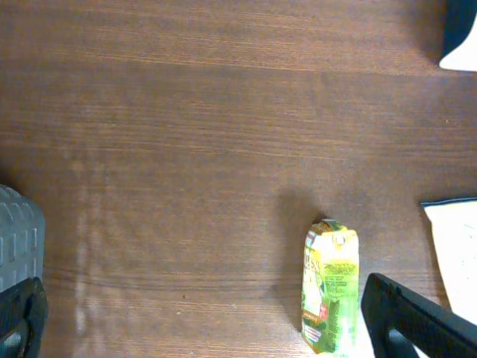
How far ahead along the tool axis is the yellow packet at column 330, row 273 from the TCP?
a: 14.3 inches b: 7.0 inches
b
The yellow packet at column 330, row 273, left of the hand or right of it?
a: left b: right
b
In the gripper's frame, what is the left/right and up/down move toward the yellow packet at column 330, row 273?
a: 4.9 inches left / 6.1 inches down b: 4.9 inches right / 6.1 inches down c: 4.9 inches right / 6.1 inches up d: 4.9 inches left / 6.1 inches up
b
